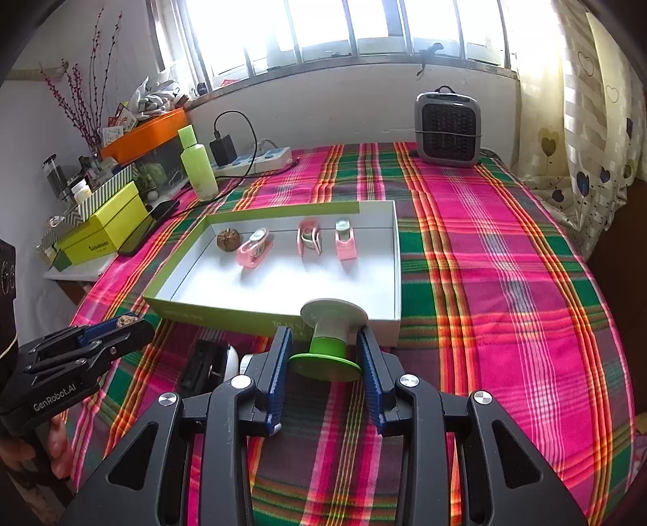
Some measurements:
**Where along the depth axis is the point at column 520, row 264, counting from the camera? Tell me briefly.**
19.6 cm or so.

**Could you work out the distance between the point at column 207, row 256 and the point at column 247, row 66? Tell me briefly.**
56.7 cm

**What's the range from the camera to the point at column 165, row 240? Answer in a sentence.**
That's 36.2 cm.

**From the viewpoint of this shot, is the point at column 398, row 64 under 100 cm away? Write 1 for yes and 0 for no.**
1

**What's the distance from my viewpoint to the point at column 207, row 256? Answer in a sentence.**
The depth is 29.5 cm.

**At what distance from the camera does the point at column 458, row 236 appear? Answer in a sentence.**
It's 24.1 cm away.

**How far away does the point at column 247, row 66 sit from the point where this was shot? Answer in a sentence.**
That's 48.0 cm.

